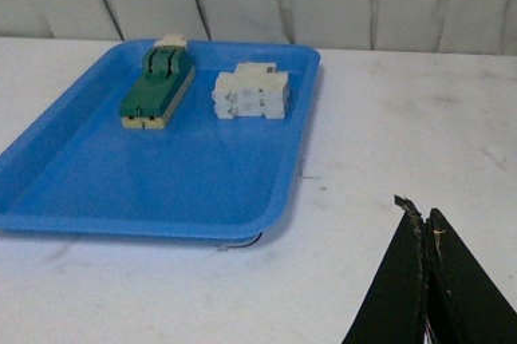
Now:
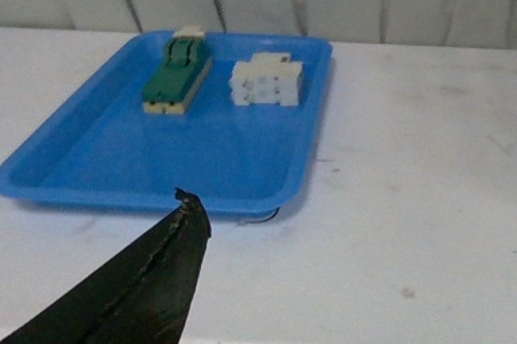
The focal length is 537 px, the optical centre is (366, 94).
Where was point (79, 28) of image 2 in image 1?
[57, 37]
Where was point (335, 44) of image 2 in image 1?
[323, 52]
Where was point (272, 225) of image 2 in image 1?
[255, 250]
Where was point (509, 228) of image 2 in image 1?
[505, 250]
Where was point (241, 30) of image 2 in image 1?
[226, 38]
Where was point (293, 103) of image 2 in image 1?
[279, 116]
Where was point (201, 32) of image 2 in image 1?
[183, 42]
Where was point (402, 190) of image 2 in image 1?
[392, 210]
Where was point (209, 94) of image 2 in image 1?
[192, 107]
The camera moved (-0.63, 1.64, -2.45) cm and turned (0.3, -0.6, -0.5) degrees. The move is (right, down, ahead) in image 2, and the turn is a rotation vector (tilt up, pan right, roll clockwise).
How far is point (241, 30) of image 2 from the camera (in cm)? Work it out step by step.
Match in image 1: (226, 38)
Lens distortion: small
Corrected for the turn = (226, 38) rotated by (-0.3, 0.6, 0.5) degrees = (233, 40)
Disparity in y = 40 - 30 = 10 px
Pixels from centre = 40 - 94 = -54 px
Depth = (focal length * move down - pixels from centre * move ahead) / disparity = (537 * 1.64 - (-54) * (-2.45)) / 10 = (880.68 - 132.3) / 10 = 748.38 / 10 = 74.8 cm
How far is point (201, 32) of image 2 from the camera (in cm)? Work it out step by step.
Match in image 1: (183, 42)
Lens distortion: small
Corrected for the turn = (183, 42) rotated by (-0.3, 0.6, 0.5) degrees = (190, 43)
Disparity in x = 190 - 201 = -11 px
Pixels from centre = 190 - 366 = -176 px
Depth = (focal length * move right - pixels from centre * move ahead) / disparity = (537 * (-0.63) - (-176) * (-2.45)) / (-11) = (-338.31 - 431.2) / (-11) = -769.51 / (-11) = 70.0 cm
